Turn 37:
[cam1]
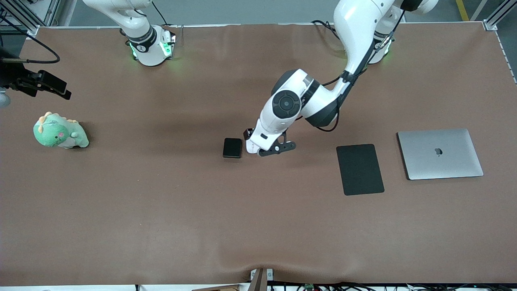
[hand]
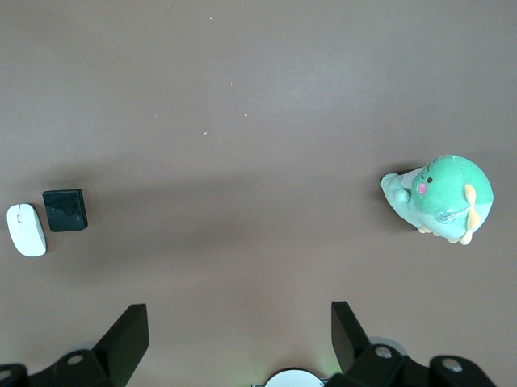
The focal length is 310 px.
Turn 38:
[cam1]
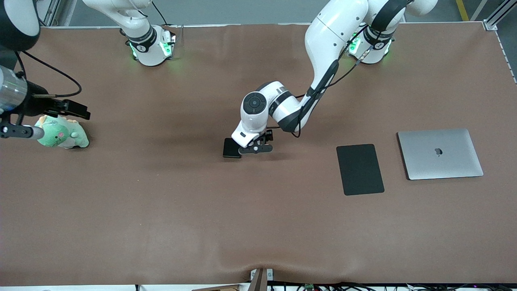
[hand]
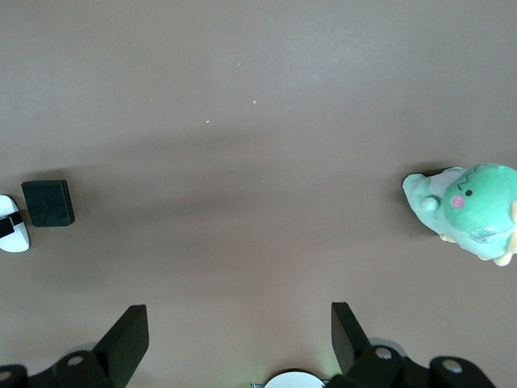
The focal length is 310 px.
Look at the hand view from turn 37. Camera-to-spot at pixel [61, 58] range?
57cm
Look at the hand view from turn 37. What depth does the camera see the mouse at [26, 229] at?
62cm
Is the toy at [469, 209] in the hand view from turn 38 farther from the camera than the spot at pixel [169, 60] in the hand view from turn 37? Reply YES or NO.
NO
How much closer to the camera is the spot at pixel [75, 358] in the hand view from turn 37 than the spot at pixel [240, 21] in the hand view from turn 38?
36cm
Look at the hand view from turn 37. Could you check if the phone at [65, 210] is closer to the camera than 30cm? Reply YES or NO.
NO
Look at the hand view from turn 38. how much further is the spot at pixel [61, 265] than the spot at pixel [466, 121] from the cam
10cm
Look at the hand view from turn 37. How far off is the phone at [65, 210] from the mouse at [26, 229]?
9cm
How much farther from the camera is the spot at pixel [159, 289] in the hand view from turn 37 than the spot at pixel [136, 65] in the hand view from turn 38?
18cm
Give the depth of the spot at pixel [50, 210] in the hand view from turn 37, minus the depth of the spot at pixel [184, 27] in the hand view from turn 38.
14cm
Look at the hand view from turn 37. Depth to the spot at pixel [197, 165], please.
61cm
